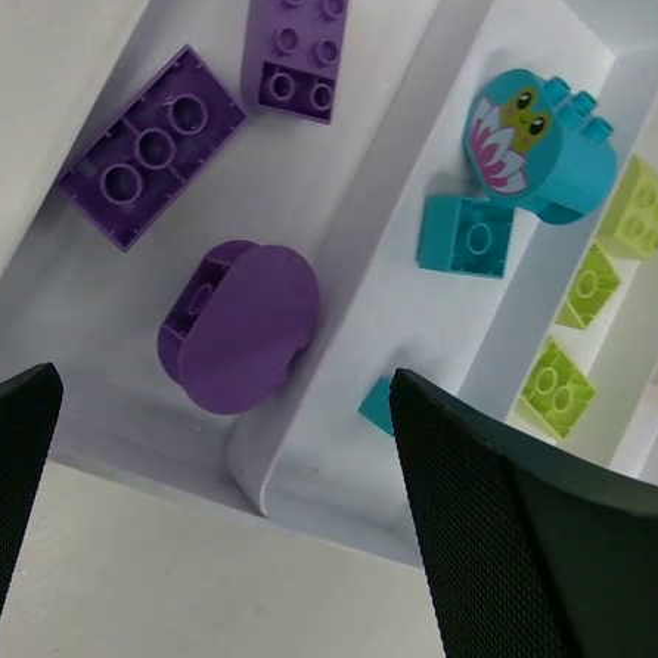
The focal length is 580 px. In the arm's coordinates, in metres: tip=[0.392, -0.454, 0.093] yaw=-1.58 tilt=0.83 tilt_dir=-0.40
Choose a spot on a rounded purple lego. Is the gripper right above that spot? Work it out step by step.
Rounded purple lego: pixel (236, 326)
Going straight down, the gripper lands at: (177, 345)
Gap right in the image ~ 0.019 m
Gap up in the image ~ 0.006 m
Image right, in the arm's axes = (cos(yaw), sin(yaw)) = (cos(-1.58), sin(-1.58)) = (-0.009, -1.000)
Image up, in the arm's axes = (-sin(yaw), cos(yaw)) = (1.000, -0.009)
Move = gap right * image right + gap up * image up = 0.019 * (-0.009, -1.000) + 0.006 * (1.000, -0.009) = (0.006, -0.019) m
Goal = tip + move = (0.392, -0.454) + (0.006, -0.019) = (0.398, -0.473) m
Distance to move = sqrt(0.006**2 + (-0.019)**2) = 0.01992 m
Lined up (within 0.02 m)? 0.01992 < 0.02, so yes
